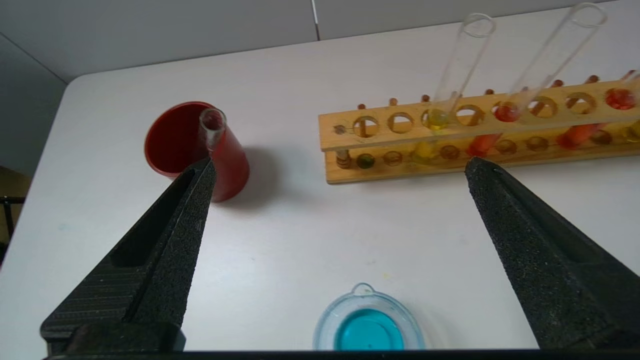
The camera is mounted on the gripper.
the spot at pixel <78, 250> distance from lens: 376 mm.
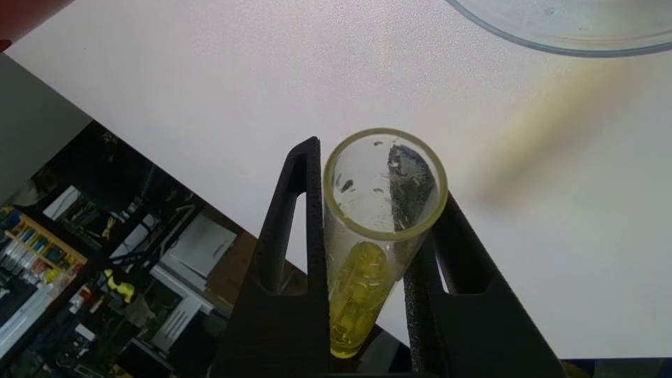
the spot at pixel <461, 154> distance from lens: 219 mm.
